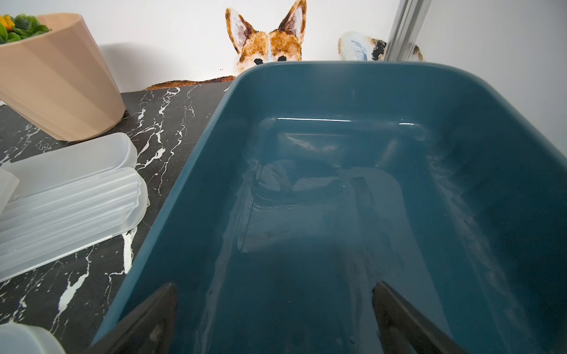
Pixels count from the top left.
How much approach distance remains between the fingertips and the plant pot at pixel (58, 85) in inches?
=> 7.6
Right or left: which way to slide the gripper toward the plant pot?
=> left
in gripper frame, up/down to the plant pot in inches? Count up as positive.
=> +3.0
